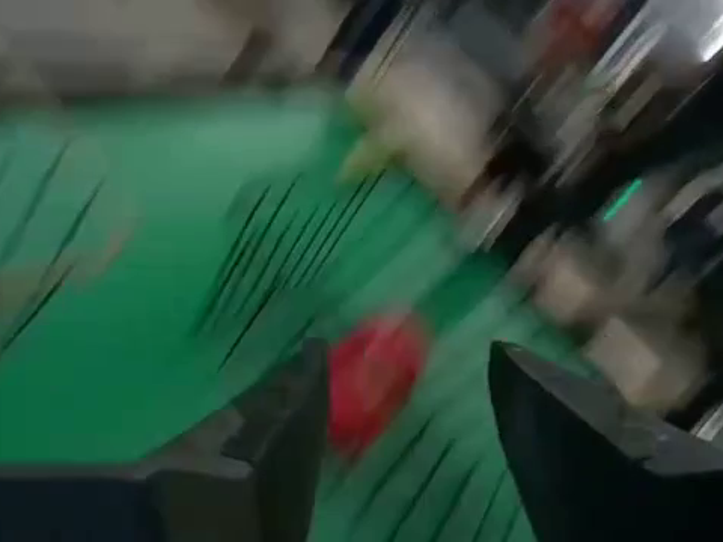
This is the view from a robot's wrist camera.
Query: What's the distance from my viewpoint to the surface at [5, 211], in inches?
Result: 12.1 inches.
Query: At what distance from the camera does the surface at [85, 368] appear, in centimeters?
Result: 28.0 centimeters.
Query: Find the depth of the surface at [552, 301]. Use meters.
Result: 0.729 meters.
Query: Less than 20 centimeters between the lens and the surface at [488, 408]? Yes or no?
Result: No.
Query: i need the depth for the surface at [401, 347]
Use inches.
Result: 15.0 inches.
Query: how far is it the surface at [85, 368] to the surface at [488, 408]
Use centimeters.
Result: 36.2 centimeters.
